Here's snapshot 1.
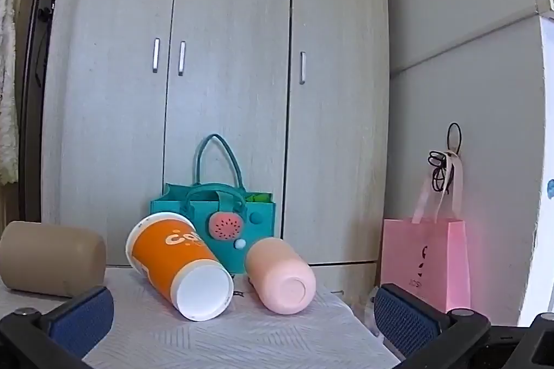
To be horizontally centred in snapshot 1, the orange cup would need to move right.
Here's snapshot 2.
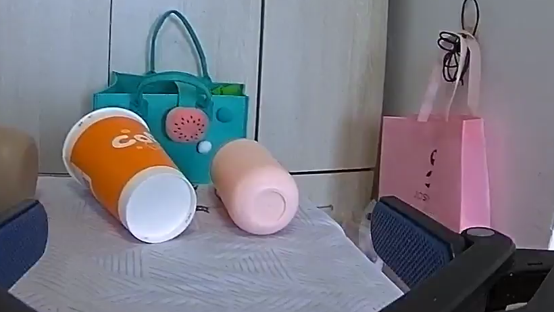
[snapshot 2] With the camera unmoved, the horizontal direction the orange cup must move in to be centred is right.
